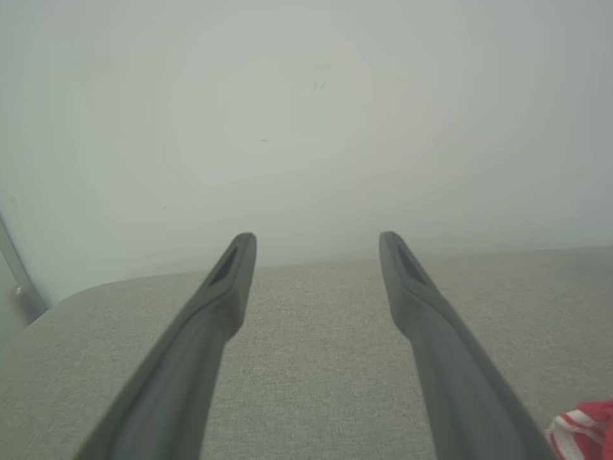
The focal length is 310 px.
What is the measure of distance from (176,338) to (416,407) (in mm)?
236

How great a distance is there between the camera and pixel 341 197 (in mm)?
625

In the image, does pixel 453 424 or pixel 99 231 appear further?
pixel 99 231

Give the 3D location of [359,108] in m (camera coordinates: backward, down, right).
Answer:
(-0.554, -0.222, 0.097)

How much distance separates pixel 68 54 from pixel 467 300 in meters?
0.718

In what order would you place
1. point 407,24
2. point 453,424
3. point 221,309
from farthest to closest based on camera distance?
point 407,24, point 221,309, point 453,424

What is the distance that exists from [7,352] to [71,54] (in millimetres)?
465

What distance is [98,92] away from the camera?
0.551 m

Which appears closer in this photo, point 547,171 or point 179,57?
point 179,57

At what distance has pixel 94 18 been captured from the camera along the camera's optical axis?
1.648 ft

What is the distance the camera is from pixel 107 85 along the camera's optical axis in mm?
546

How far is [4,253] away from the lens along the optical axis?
0.661 meters

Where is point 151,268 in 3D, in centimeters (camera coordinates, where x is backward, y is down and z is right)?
(-70.5, 8.3, -33.4)

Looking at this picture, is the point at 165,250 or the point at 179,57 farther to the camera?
the point at 165,250

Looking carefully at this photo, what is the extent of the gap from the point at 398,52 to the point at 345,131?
159 mm

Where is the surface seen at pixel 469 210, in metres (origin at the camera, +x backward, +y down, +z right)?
(-0.634, -0.042, 0.344)

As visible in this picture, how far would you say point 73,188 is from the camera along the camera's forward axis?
62.8cm

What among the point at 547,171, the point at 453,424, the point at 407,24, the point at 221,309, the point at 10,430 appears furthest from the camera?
the point at 547,171

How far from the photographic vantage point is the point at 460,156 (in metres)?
0.587

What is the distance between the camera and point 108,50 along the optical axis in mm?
523

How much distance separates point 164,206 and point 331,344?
47.9 cm

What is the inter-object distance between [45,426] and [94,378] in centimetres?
5.0

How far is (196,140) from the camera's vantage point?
58.4 centimetres
